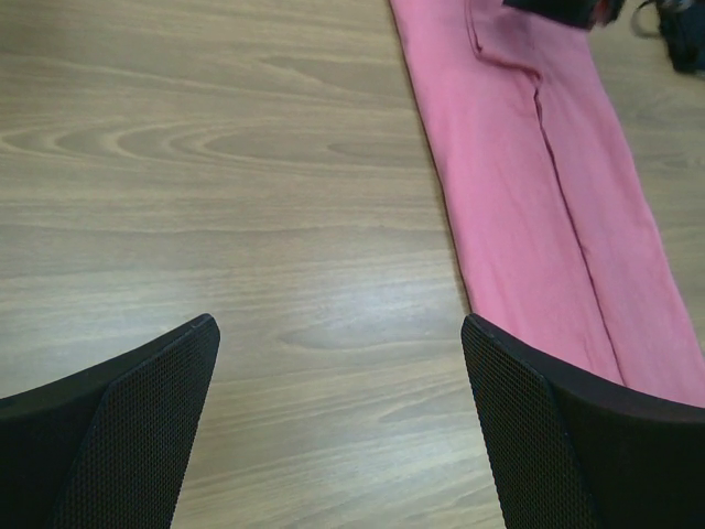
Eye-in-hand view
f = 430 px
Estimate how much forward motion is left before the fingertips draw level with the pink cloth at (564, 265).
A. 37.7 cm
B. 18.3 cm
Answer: B
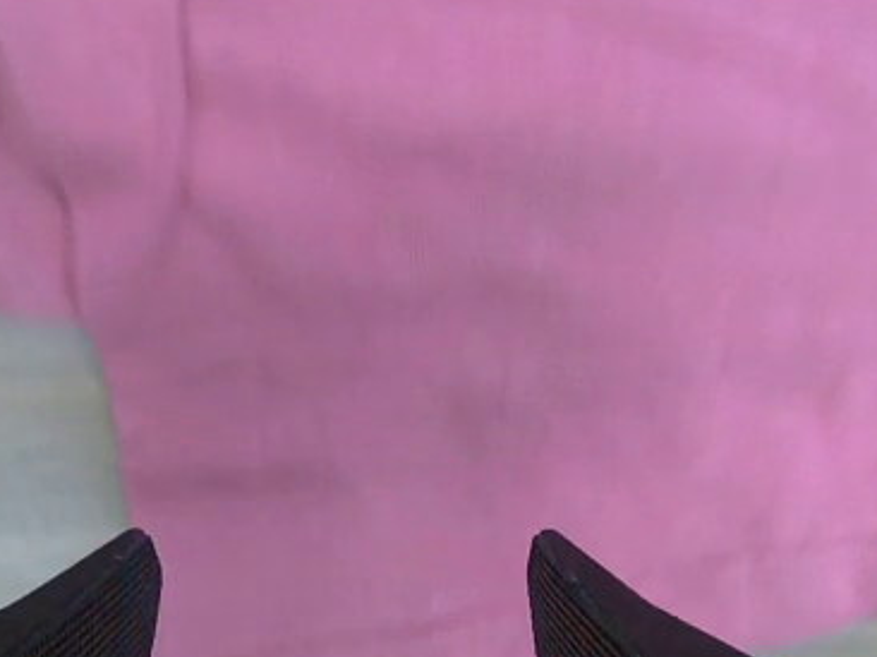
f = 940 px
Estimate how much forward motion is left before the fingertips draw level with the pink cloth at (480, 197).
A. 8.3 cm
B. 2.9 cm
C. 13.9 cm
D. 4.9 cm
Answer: A
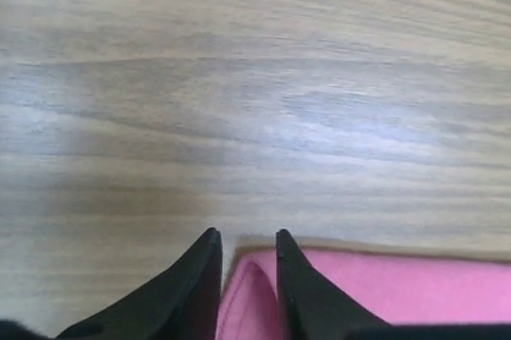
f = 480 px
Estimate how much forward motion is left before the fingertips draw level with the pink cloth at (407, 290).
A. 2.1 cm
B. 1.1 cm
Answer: A
